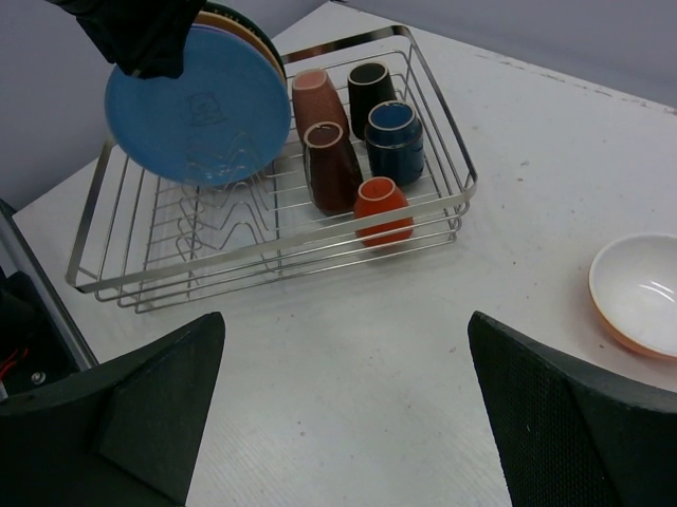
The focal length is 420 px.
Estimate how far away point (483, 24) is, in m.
0.652
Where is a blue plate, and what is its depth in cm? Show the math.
Location: (209, 126)
Edges: (126, 151), (276, 73)
Apparent size = sqrt((276 - 126)^2 + (151 - 73)^2) = 169 px
Actual size ≈ 20.1 cm
Depth = focal length * actual size / apparent size = 420 * 20.1 / 169 = 50.0 cm
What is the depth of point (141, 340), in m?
0.468
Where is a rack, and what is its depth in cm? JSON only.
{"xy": [161, 243], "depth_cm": 54.4}
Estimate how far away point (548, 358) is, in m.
0.097
